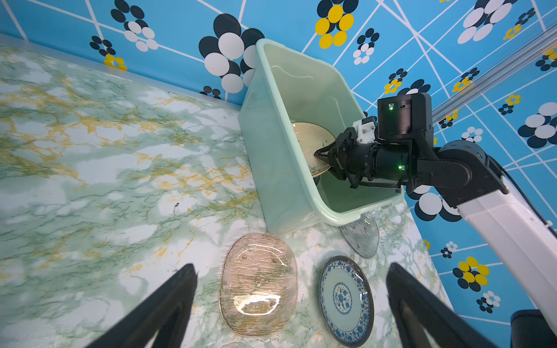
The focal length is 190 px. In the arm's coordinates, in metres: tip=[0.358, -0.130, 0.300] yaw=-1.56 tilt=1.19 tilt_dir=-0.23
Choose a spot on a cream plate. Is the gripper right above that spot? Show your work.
Cream plate: pixel (312, 141)
Spot straight below the gripper: (188, 307)
Gap right in the picture ~ 0.175 m
Gap up in the picture ~ 0.310 m
Picture right, in the arm's axes = (cos(yaw), sin(yaw)) = (cos(-1.56), sin(-1.56)) = (0.011, -1.000)
Picture up, in the arm's axes = (-sin(yaw), cos(yaw)) = (1.000, 0.011)
Move = gap right * picture right + gap up * picture up = 0.175 * (0.011, -1.000) + 0.310 * (1.000, 0.011) = (0.312, -0.172) m
Target = tip + move = (0.358, -0.130) + (0.312, -0.172) = (0.670, -0.302) m
Length of the move = sqrt(0.312**2 + (-0.172)**2) = 0.356 m
Lined up (within 0.02 m)? 0.356 >= 0.02, so no
